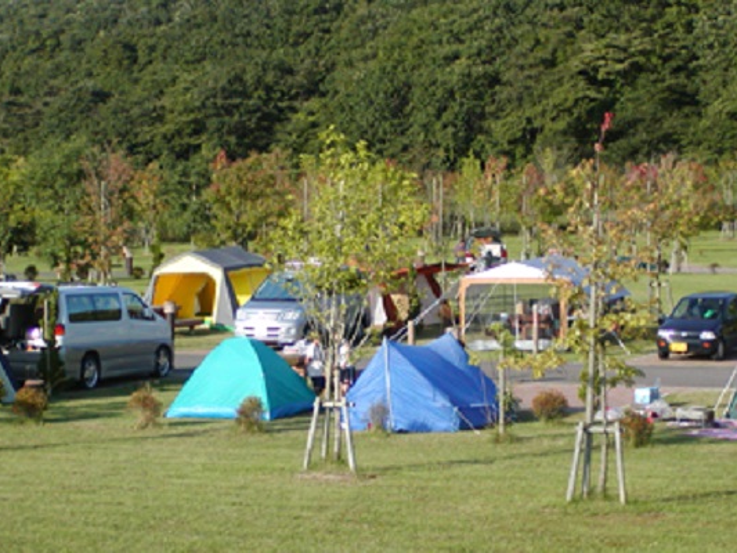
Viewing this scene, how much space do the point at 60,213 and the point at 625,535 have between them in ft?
131

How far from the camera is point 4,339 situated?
21312 millimetres

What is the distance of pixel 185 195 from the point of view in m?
75.5

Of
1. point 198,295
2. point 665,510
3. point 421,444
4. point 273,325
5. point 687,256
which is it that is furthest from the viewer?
point 687,256

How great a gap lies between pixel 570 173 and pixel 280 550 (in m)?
4.38

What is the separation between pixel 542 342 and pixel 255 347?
10517 millimetres

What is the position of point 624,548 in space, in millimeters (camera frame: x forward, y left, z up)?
(9228, -1788, -1899)

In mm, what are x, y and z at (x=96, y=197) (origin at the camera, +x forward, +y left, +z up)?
(46232, 9510, 2776)

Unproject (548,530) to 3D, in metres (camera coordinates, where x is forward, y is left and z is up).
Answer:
(9.83, -1.34, -1.89)

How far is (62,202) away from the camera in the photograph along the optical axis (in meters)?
48.9

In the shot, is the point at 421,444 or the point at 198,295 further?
the point at 198,295

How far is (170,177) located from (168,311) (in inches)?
2018

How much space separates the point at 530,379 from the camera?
2181 centimetres

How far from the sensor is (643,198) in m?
24.0

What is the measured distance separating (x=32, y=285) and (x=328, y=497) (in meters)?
11.0

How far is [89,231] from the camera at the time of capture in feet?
138

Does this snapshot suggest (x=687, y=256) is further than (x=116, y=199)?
Yes

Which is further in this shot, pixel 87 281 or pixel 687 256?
pixel 687 256

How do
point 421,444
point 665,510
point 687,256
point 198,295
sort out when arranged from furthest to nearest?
point 687,256, point 198,295, point 421,444, point 665,510

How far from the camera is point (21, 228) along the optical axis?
48.3 meters

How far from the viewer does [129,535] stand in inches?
380

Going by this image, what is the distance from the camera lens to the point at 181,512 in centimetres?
1058

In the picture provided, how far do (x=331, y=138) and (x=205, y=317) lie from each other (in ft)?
63.2
